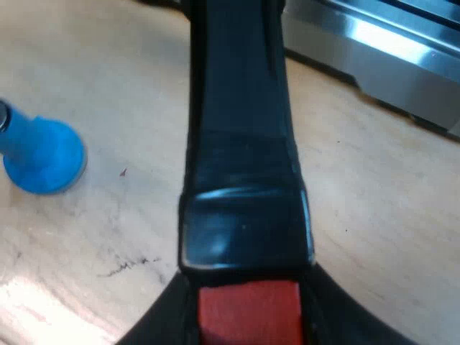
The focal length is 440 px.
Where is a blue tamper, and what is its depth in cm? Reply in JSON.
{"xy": [39, 154], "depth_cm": 25.9}
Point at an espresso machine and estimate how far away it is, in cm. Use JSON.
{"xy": [388, 50], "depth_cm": 24.5}
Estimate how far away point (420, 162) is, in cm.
28.0
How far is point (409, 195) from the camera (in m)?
0.275
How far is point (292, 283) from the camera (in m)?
0.082
